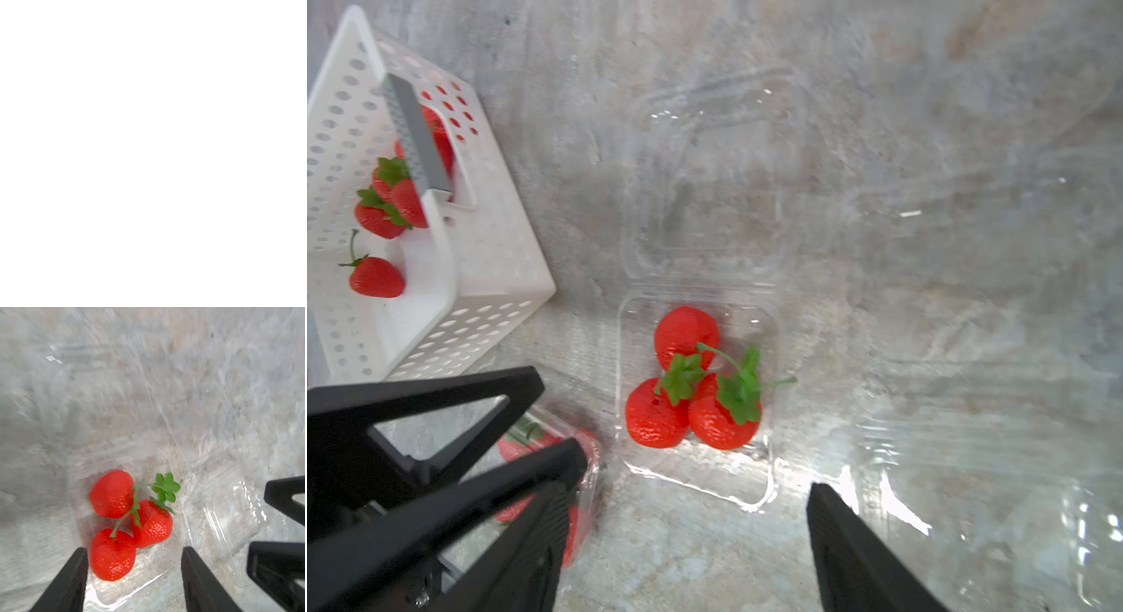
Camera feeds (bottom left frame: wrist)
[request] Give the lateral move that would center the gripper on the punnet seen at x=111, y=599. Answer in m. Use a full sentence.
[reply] To line the gripper up with the punnet seen at x=111, y=599, it needs to move 0.022 meters left.
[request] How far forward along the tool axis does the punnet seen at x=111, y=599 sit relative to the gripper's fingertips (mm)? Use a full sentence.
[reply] For the fingertips to be even with the punnet seen at x=111, y=599, the arm must advance 36 millimeters.
